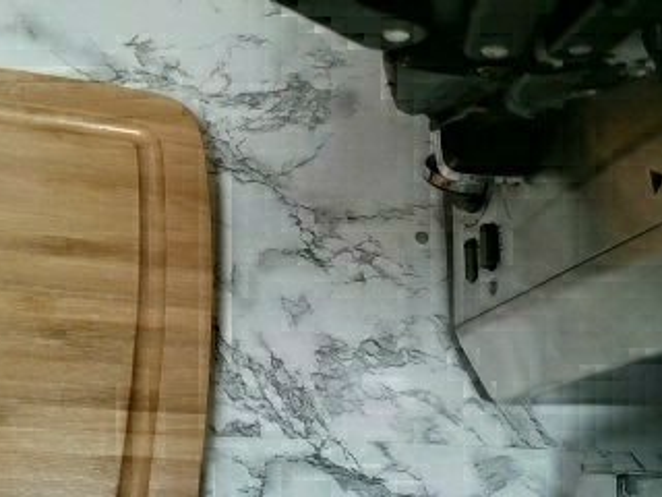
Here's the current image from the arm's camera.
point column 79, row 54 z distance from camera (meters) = 0.277
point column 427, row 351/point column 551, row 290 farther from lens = point column 427, row 351
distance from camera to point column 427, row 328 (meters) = 0.268
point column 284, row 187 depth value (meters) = 0.276
